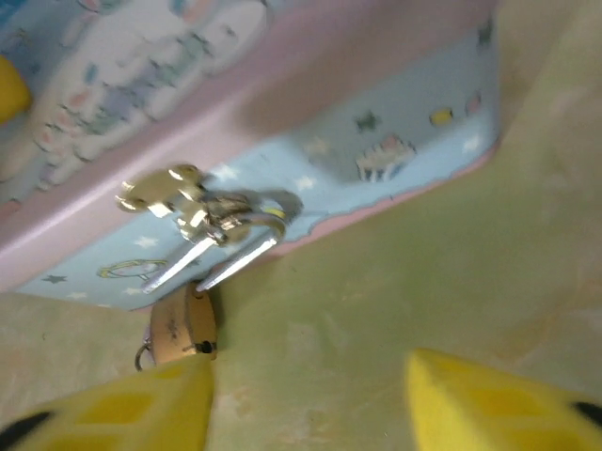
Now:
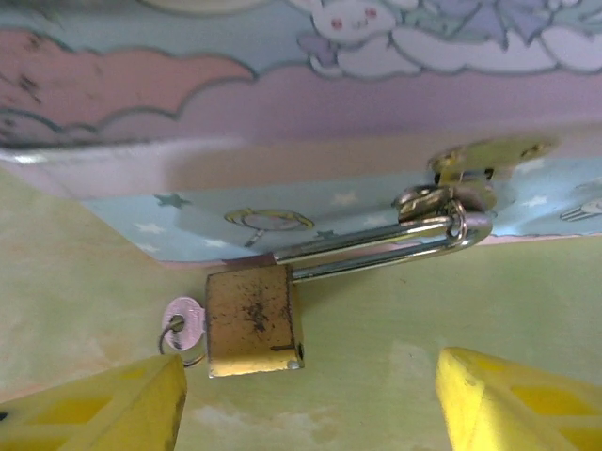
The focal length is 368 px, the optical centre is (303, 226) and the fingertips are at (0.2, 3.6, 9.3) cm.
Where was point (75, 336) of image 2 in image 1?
[104, 365]
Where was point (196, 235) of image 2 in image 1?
[111, 290]
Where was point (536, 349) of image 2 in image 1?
[413, 302]
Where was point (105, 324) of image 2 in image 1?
[117, 353]
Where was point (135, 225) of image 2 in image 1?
[68, 296]
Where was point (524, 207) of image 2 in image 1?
[306, 189]
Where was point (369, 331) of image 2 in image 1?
[270, 320]
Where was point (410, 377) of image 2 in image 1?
[302, 351]
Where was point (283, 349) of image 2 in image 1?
[188, 348]
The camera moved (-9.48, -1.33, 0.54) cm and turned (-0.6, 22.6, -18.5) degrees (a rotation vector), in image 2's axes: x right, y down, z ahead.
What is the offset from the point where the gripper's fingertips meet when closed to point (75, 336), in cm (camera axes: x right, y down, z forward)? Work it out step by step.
In image 1: (104, 365)
Lens distortion: small
Corrected for the turn = (104, 365) rotated by (0.6, -22.6, 18.5) degrees = (-205, 289)
Disparity in x = -205 - 75 = -280 px
Pixels from centre = -205 - 303 = -508 px
Depth = (focal length * move right - pixels from centre * move ahead) / disparity = (368 * (-9.48) - (-508) * 0.54) / (-280) = (-3488.64 - (-274.32)) / (-280) = -3214.32 / (-280) = 11.5 cm
Right of the camera = (x - centre x) * depth / focal length = (75 - 303) * 11.5 / 368 = -7.1 cm
Down from the camera = (y - centre y) * depth / focal length = (336 - 226) * 11.5 / 368 = 3.4 cm
From the fingertips = (right, down, depth) - fingertips = (-7.1, 3.4, 11.5) - (0.2, 3.6, 9.3) = (-7.3, -0.2, 2.2) cm
Is that point where the fingertips would close? no
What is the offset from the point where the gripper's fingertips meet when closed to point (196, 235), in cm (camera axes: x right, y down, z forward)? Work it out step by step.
In image 1: (111, 290)
Lens distortion: small
Corrected for the turn = (111, 290) rotated by (0.6, -22.6, 18.5) degrees = (-152, 191)
Disparity in x = -152 - 196 = -348 px
Pixels from centre = -152 - 303 = -455 px
Depth = (focal length * move right - pixels from centre * move ahead) / disparity = (368 * (-9.48) - (-455) * 0.54) / (-348) = (-3488.64 - (-245.7)) / (-348) = -3242.94 / (-348) = 9.3 cm
Right of the camera = (x - centre x) * depth / focal length = (196 - 303) * 9.3 / 368 = -2.7 cm
Down from the camera = (y - centre y) * depth / focal length = (235 - 226) * 9.3 / 368 = 0.2 cm
From the fingertips = (right, down, depth) - fingertips = (-2.7, 0.2, 9.3) - (0.2, 3.6, 9.3) = (-2.9, -3.4, 0.0) cm
Is that point where the fingertips would close? no
